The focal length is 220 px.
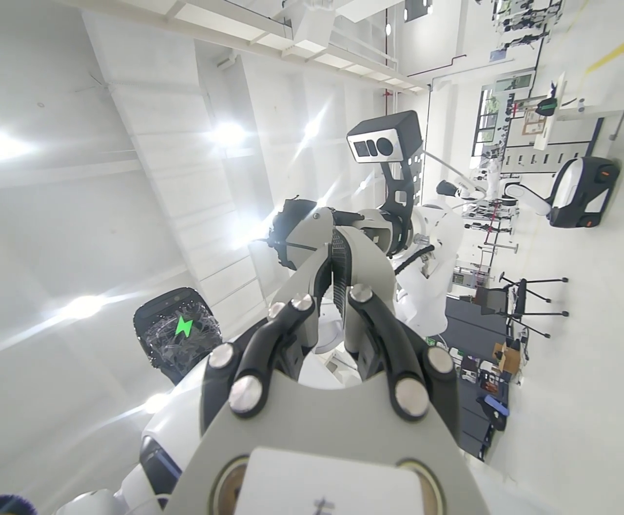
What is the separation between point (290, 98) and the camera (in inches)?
156.67

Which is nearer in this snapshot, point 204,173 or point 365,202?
point 204,173

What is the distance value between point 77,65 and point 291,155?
2.597 meters

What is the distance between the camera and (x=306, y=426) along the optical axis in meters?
0.058

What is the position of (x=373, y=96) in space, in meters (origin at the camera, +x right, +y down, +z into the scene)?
(1.181, -4.028, 6.029)

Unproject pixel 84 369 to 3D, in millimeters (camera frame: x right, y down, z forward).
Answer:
(-2830, 1479, 2479)

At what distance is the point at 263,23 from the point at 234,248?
9.011ft

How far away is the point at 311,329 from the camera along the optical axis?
3.73 inches

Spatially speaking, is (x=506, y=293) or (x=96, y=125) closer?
(x=96, y=125)

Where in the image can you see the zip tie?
(299, 246)

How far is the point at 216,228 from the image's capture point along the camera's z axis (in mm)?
2950

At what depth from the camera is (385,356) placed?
74 millimetres

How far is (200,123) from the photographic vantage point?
2555 millimetres

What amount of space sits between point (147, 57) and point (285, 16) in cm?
160.8

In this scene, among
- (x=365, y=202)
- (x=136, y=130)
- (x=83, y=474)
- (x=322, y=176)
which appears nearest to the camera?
(x=136, y=130)

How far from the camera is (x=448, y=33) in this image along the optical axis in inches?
203.29

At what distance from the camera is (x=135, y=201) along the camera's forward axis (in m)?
2.607

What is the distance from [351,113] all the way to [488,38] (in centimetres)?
338.2
